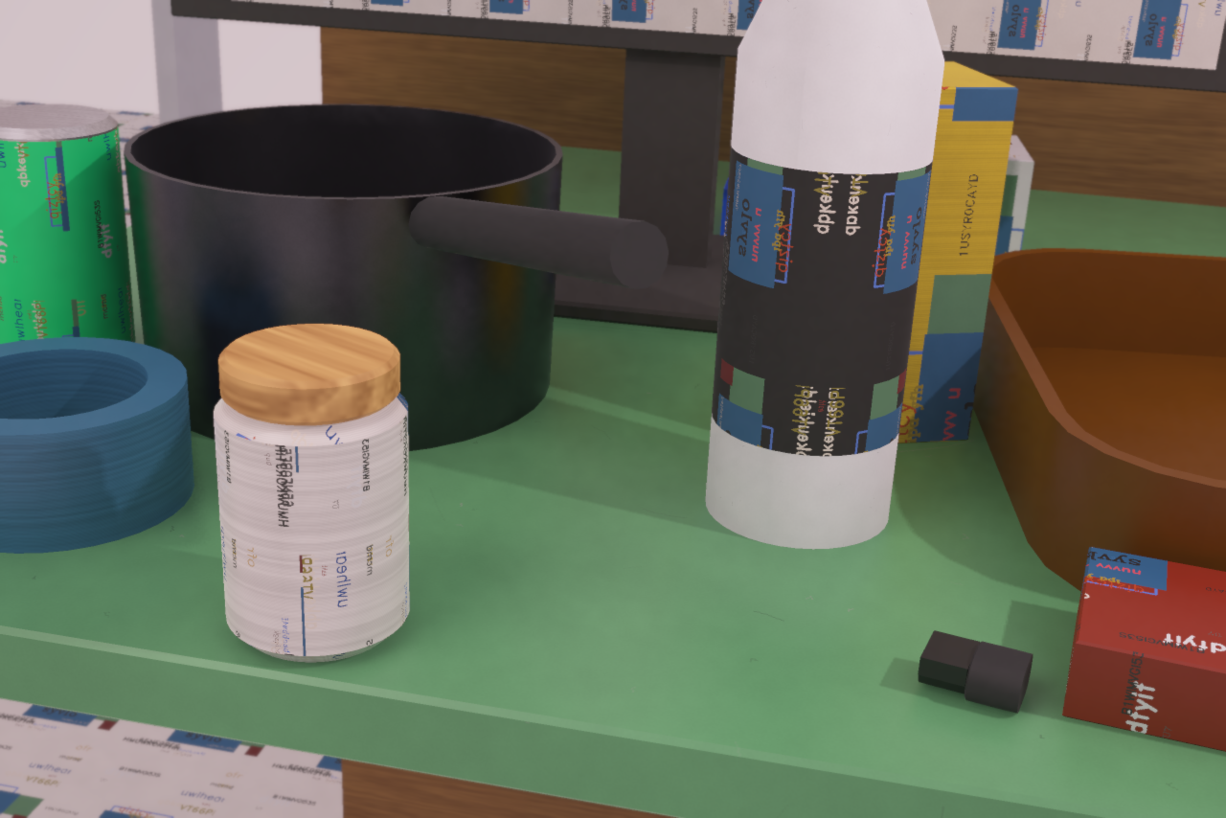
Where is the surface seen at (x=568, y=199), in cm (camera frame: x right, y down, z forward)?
(-3.2, -15.1, 109.1)

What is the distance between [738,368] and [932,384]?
143 mm

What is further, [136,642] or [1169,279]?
[1169,279]

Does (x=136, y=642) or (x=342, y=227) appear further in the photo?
(x=342, y=227)

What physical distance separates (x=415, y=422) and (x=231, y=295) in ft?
0.312

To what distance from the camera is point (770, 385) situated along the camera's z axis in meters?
0.575

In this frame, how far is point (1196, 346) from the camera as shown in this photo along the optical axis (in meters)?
0.820

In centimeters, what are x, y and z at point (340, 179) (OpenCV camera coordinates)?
(-14.5, -12.2, 80.6)

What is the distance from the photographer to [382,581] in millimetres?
500

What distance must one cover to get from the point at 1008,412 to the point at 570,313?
27.1 cm

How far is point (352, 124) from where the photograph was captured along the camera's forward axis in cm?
79.7

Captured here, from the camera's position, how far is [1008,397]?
2.180 ft

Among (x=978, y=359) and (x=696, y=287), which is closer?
(x=978, y=359)

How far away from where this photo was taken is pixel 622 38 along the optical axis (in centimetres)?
86.1

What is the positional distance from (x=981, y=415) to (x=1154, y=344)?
15.9cm

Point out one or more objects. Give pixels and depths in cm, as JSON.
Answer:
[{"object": "can", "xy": [62, 225], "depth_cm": 69.3}, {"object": "monitor", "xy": [692, 81], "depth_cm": 87.2}]

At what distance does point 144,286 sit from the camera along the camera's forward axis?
2.223 ft

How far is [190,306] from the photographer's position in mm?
650
